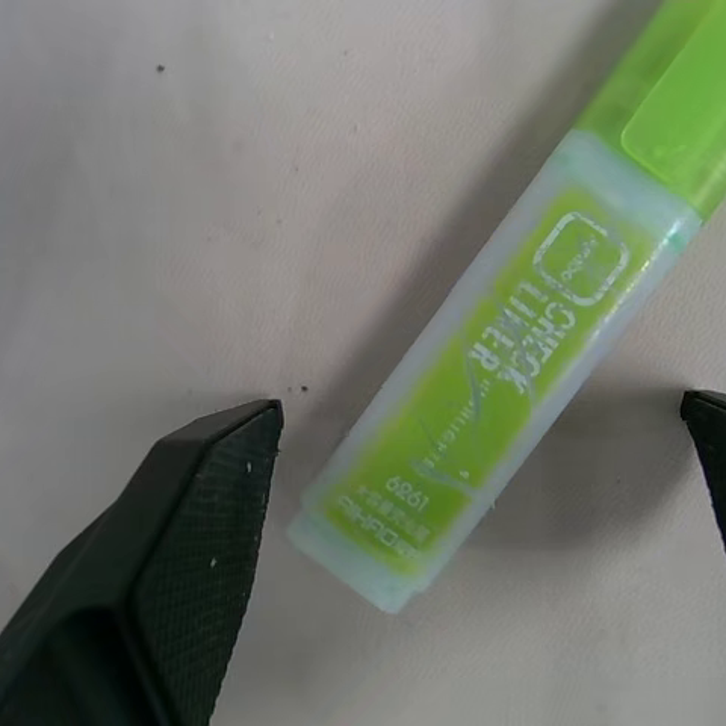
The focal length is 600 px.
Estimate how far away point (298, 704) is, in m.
0.106
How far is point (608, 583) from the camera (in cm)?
10.4
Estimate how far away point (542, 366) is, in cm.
8.3
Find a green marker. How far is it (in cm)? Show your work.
Position in the image: (545, 324)
Edges: (496, 231), (621, 326)
Span in pixels = √((621 - 496)² + (326 - 231)²) = 157 px
True span ≈ 2.2 cm
Distance = focal length · true span / span in pixels = 600 · 2.2 / 157 = 8.4 cm
